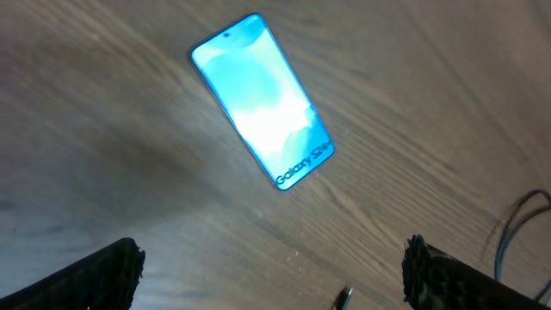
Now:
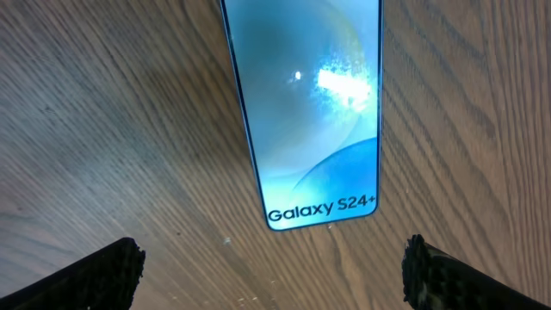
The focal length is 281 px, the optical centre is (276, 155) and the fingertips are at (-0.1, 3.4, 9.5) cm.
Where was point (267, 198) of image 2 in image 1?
[270, 169]
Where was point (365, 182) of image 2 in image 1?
[319, 135]
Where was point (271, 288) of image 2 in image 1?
[303, 239]
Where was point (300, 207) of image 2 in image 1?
[292, 167]
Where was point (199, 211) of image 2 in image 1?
[234, 202]
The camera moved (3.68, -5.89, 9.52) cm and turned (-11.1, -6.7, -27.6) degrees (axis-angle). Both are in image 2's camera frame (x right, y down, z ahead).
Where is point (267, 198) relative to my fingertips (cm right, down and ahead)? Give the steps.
In image 1: (270, 169)
Lens distortion: small
With the camera's turn undone = (270, 169) rotated by (11.1, 6.7, 27.6) degrees = (309, 120)
Disparity in y = 120 - 198 = -78 px
Pixels from centre = 120 - 155 = -35 px
Depth = (focal length * move down - pixels from centre * move ahead) / disparity = (281 * (-5.89) - (-35) * 9.52) / (-78) = (-1655.09 - (-333.2)) / (-78) = -1321.89 / (-78) = 16.9 cm
Right of the camera = (x - centre x) * depth / focal length = (267 - 276) * 16.9 / 281 = -0.5 cm
Down from the camera = (y - centre y) * depth / focal length = (198 - 155) * 16.9 / 281 = 2.6 cm
Offset = (right, down, depth) - fingertips = (-0.5, 2.6, 16.9) - (-0.1, 3.4, 9.5) = (-0.4, -0.8, 7.4) cm
Is that point where the fingertips would close? no
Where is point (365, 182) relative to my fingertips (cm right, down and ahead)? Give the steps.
In image 1: (319, 135)
Lens distortion: small
With the camera's turn undone = (319, 135) rotated by (11.1, 6.7, 27.6) degrees = (372, 111)
Disparity in y = 111 - 182 = -71 px
Pixels from centre = 111 - 155 = -44 px
Depth = (focal length * move down - pixels from centre * move ahead) / disparity = (281 * (-5.89) - (-44) * 9.52) / (-71) = (-1655.09 - (-418.88)) / (-71) = -1236.21 / (-71) = 17.4 cm
Right of the camera = (x - centre x) * depth / focal length = (365 - 276) * 17.4 / 281 = 5.5 cm
Down from the camera = (y - centre y) * depth / focal length = (182 - 155) * 17.4 / 281 = 1.7 cm
Offset = (right, down, depth) - fingertips = (5.5, 1.7, 17.4) - (-0.1, 3.4, 9.5) = (5.6, -1.7, 7.9) cm
Is that point where the fingertips would close? no
